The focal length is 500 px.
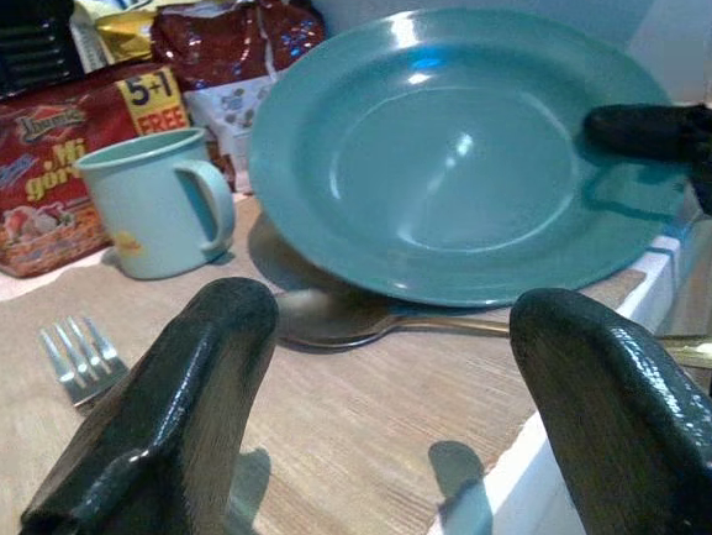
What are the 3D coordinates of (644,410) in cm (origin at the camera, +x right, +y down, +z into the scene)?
(3.6, 1.8, 6.4)

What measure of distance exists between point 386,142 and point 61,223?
0.253 m

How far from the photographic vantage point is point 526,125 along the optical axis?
29.1 cm

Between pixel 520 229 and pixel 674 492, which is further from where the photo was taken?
pixel 520 229

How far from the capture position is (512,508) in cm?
14.4

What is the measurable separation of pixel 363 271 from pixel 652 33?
0.840ft

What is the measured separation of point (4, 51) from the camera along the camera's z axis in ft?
1.622

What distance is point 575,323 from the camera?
0.264ft

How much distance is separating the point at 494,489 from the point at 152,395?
11.1 cm

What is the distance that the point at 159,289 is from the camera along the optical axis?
30.5cm

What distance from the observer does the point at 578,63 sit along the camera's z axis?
0.291 m

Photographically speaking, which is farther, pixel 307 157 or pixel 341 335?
pixel 307 157

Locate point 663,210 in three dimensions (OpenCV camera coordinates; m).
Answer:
(0.141, -0.026, 0.231)

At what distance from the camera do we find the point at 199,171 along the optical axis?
0.284 meters

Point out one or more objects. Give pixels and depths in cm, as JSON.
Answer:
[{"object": "mug", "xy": [162, 204], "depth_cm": 29.6}]

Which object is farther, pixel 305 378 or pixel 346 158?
pixel 346 158

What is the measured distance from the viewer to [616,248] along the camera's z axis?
0.227 meters

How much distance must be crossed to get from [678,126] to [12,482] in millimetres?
314
